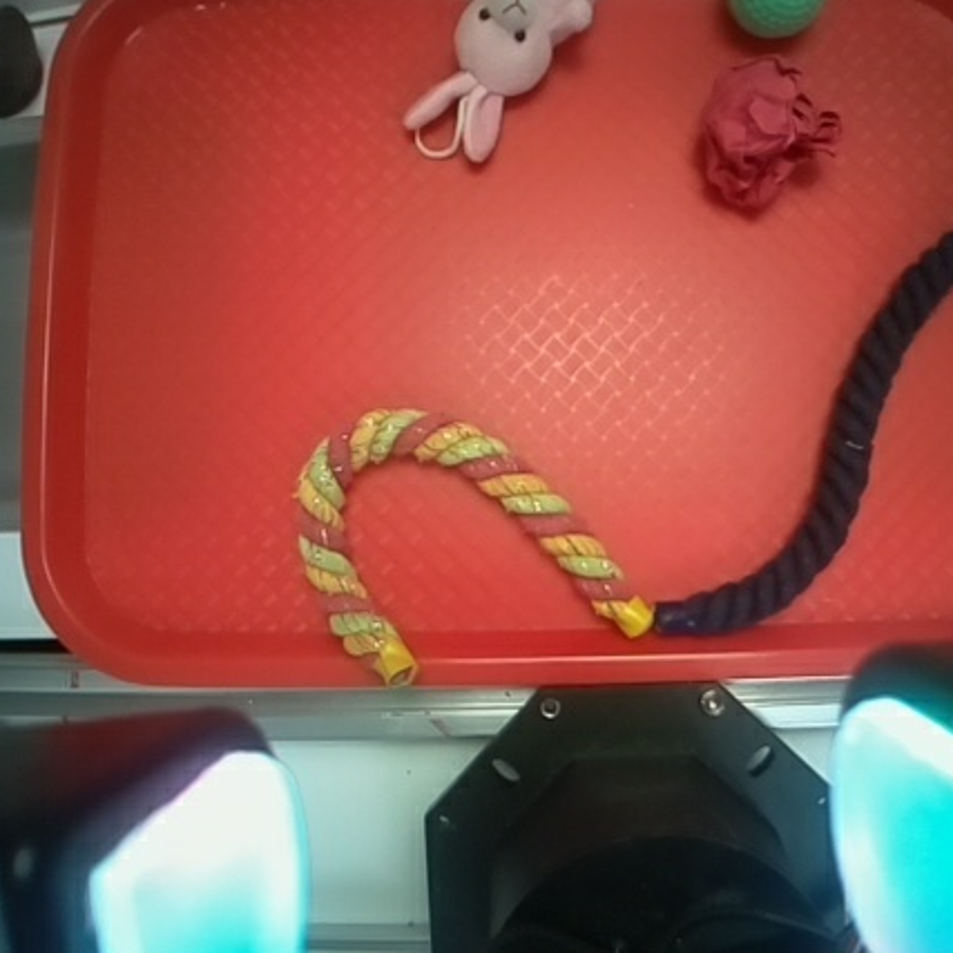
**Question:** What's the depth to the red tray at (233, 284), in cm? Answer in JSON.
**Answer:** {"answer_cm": 27.9}

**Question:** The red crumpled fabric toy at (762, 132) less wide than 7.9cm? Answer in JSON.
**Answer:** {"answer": true}

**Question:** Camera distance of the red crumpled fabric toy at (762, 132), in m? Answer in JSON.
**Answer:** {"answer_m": 0.246}

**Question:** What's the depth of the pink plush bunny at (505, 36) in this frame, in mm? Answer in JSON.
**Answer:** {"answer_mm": 261}

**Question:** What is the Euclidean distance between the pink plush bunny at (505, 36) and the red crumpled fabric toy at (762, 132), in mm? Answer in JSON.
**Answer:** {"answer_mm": 100}

